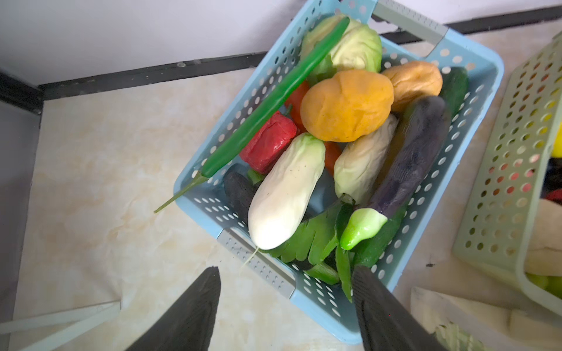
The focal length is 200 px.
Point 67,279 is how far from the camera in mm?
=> 255 millimeters
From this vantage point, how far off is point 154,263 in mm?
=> 253 millimeters
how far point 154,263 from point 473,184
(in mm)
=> 424 millimeters
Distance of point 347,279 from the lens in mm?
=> 164 millimeters
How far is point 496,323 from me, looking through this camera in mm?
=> 221 millimeters
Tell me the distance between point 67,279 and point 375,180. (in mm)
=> 395 millimeters
